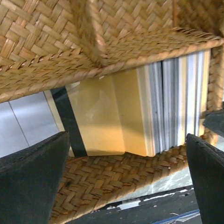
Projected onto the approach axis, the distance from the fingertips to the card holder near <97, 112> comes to 0.024 meters.
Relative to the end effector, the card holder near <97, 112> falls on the left.
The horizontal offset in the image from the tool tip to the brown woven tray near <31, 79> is 0.050 meters to the left.
